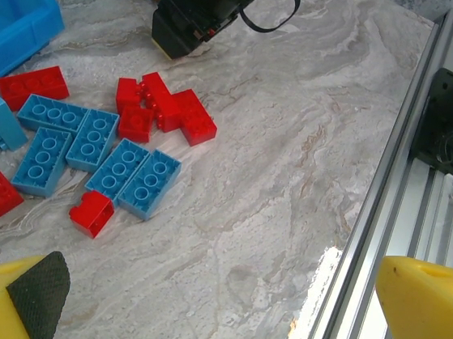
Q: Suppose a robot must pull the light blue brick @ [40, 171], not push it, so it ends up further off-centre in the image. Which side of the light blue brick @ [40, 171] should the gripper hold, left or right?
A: left
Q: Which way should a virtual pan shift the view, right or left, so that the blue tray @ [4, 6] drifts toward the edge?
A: right
